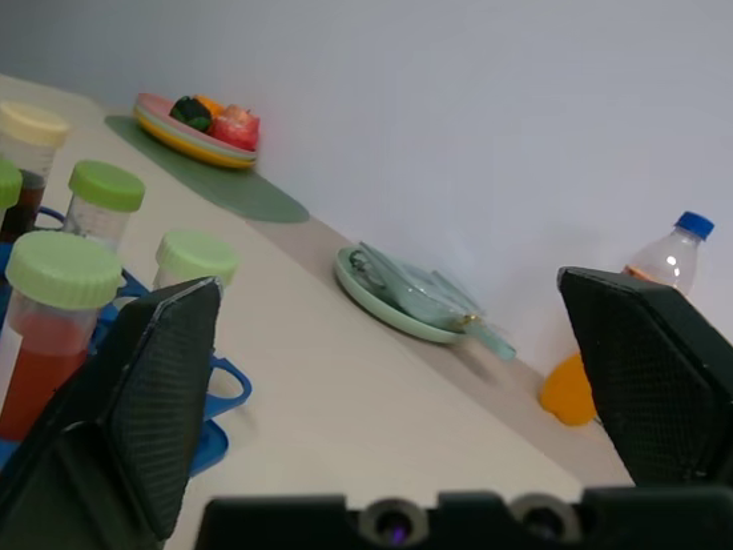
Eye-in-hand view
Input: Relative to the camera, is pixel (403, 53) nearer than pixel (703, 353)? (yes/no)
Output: No.
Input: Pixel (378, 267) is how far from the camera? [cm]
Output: 60.9 cm.
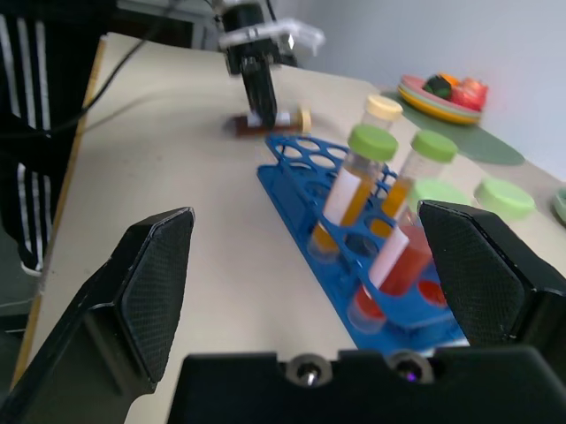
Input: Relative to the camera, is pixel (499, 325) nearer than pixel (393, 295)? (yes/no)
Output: Yes.
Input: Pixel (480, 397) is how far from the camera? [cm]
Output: 4.2 cm.
